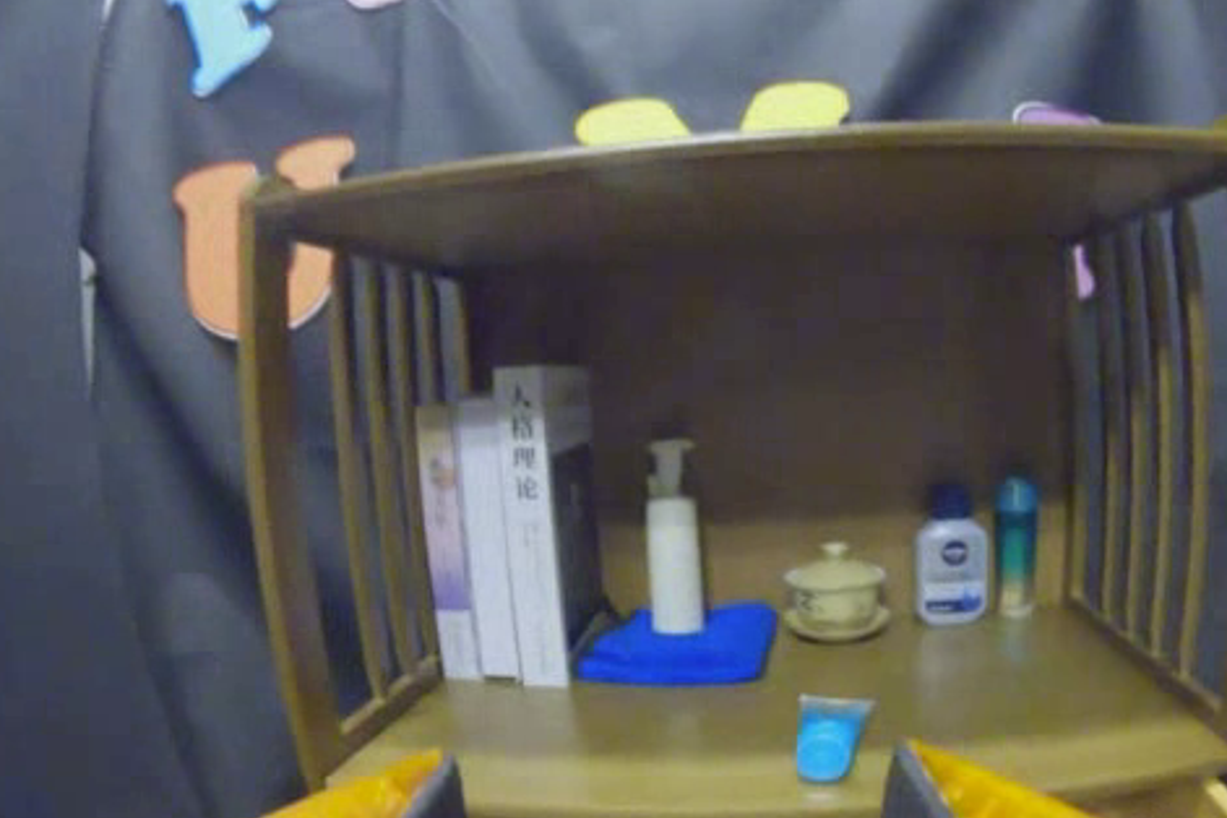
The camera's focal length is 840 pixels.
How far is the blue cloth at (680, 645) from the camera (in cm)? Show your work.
True size ≈ 14.7 cm
Edges: (586, 651), (773, 641)
Size in pixels = √((773 − 586)² + (651 − 641)²) = 187 px
Depth = focal length × true size / size in pixels = 840 × 14.7 / 187 = 66.0 cm
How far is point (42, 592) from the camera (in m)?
0.771
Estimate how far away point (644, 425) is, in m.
0.732
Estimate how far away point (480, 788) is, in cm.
44.3
